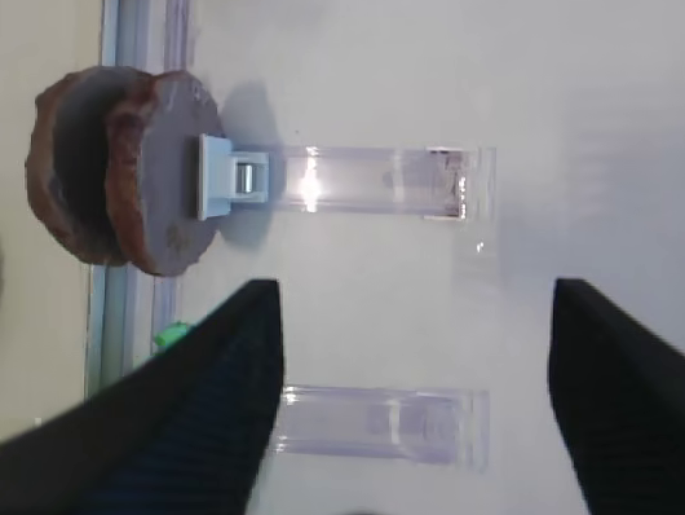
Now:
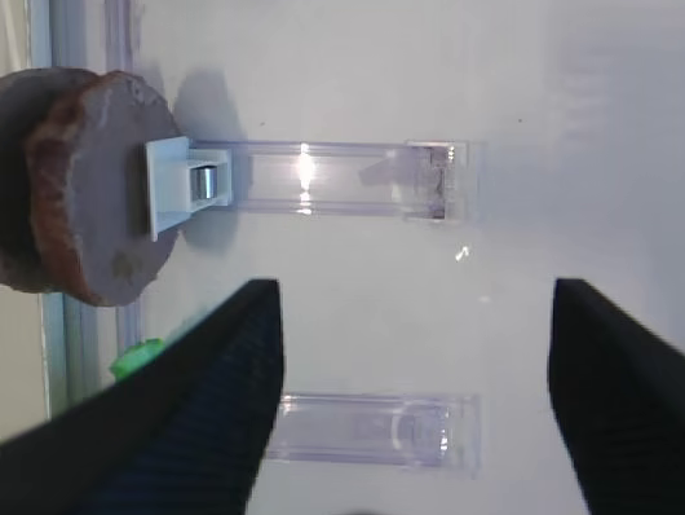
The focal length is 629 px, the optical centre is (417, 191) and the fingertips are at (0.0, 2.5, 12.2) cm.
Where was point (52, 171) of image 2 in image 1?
[129, 139]
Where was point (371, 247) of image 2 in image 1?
[391, 244]
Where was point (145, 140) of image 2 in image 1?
[199, 133]
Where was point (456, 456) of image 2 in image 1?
[465, 451]
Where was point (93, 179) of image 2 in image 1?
[158, 155]
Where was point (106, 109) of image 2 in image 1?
[173, 97]
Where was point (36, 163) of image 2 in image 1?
[116, 133]
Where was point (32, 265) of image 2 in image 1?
[96, 235]
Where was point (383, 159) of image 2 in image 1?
[404, 163]
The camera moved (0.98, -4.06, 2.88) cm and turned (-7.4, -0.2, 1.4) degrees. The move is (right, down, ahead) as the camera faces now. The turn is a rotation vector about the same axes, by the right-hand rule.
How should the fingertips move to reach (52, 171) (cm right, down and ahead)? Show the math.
Match in image 1: (129, 139)
Lens distortion: small
Without the rotation = (129, 139) rotated by (7.4, 0.2, -1.4) degrees = (124, 63)
Disparity in y = 63 − 171 = -108 px
Pixels from centre = 63 − 191 = -128 px
Depth = (focal length × move down − pixels from centre × move ahead) / disparity = (629 × (-4.06) − (-128) × 2.88) / (-108) = (-2553.74 − (-368.64)) / (-108) = -2185.1 / (-108) = 20.2 cm
Right of the camera = (x − centre x) × depth / focal length = (52 − 417) × 20.2 / 629 = -11.7 cm
Down from the camera = (y − centre y) × depth / focal length = (171 − 191) × 20.2 / 629 = -0.6 cm
From the fingertips = (right, down, depth) − fingertips = (-11.7, -0.6, 20.2) − (0.0, 2.5, 12.2) = (-11.7, -3.1, 8.0) cm
Between the fingers? no
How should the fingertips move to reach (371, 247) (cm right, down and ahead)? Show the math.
Match in image 1: (391, 244)
Lens distortion: small
Without the rotation = (391, 244) rotated by (7.4, 0.2, -1.4) degrees = (394, 163)
Disparity in y = 163 − 247 = -84 px
Pixels from centre = 163 − 191 = -28 px
Depth = (focal length × move down − pixels from centre × move ahead) / disparity = (629 × (-4.06) − (-28) × 2.88) / (-84) = (-2553.74 − (-80.64)) / (-84) = -2473.1 / (-84) = 29.4 cm
Right of the camera = (x − centre x) × depth / focal length = (371 − 417) × 29.4 / 629 = -2.2 cm
Down from the camera = (y − centre y) × depth / focal length = (247 − 191) × 29.4 / 629 = 2.6 cm
From the fingertips = (right, down, depth) − fingertips = (-2.2, 2.6, 29.4) − (0.0, 2.5, 12.2) = (-2.2, 0.1, 17.2) cm
Between the fingers? no
